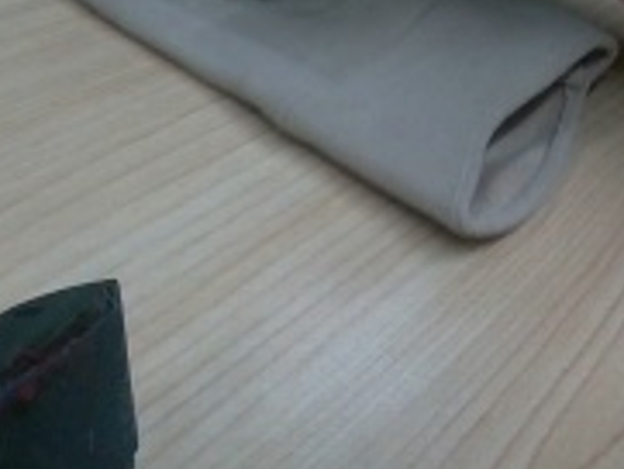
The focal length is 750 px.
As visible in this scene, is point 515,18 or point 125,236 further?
point 515,18

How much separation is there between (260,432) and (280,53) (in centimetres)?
11.0

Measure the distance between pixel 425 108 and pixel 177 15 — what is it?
85mm

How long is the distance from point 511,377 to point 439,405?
1.6 cm

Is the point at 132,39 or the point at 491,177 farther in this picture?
the point at 132,39

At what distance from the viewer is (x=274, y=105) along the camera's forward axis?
0.650 feet

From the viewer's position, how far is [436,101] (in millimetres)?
183

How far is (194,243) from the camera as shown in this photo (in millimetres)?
173

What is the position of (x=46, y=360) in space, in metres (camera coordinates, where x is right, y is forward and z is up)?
(-0.025, 0.073, -0.012)

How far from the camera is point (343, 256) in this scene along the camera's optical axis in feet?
0.553

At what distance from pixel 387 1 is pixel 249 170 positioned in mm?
66

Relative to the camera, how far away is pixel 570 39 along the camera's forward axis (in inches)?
7.59

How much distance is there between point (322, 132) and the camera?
0.188 meters

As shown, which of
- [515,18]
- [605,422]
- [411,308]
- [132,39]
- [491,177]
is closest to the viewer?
[605,422]

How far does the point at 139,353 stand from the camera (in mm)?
151

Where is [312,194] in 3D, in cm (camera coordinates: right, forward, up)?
(0.1, 18.3, 0.9)

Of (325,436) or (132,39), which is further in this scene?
(132,39)

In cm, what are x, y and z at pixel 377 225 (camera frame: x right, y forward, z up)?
(1.6, 17.6, 0.2)

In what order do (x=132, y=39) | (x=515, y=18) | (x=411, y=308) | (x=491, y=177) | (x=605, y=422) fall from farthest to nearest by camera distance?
(x=132, y=39) > (x=515, y=18) > (x=491, y=177) > (x=411, y=308) > (x=605, y=422)

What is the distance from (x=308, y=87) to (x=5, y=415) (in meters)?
0.142

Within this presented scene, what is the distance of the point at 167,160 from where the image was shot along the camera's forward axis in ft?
0.631

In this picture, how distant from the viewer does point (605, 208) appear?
0.180m

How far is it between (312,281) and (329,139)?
40 millimetres
